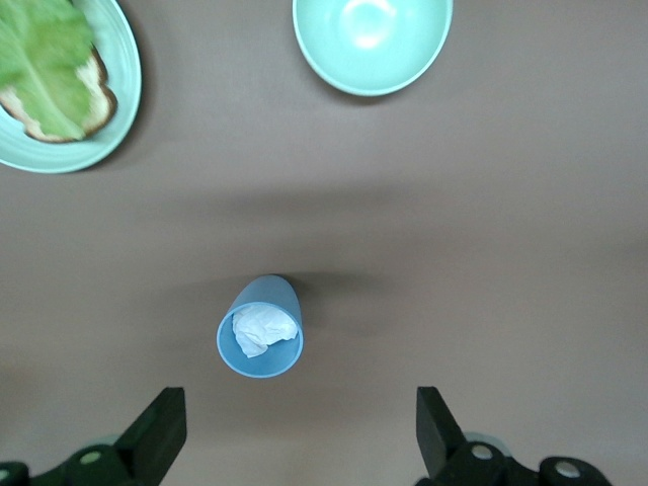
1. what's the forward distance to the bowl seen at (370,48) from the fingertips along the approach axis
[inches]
9.2 inches
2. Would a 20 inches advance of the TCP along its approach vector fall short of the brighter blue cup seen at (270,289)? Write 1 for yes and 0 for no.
0
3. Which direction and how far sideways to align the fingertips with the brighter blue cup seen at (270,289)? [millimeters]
47 millimeters left
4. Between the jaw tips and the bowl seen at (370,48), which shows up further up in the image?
the bowl seen at (370,48)
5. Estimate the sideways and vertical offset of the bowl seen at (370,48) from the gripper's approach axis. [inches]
2.0 inches right; 9.2 inches up
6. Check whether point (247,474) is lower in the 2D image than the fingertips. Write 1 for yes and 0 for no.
1
